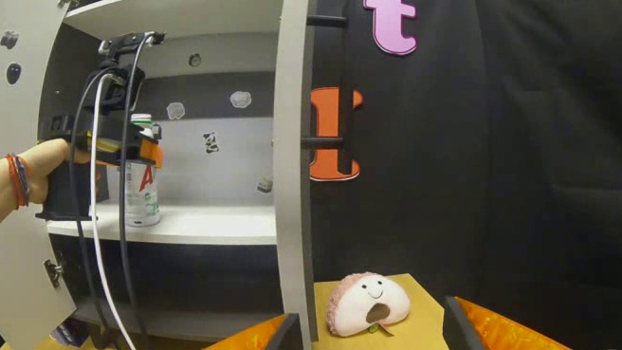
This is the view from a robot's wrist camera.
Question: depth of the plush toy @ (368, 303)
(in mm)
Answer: ~637 mm

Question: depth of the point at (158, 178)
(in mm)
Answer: ~716 mm

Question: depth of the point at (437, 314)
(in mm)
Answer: ~705 mm

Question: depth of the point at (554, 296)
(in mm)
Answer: ~710 mm

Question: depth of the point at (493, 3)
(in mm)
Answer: ~922 mm

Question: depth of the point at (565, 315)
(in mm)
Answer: ~645 mm

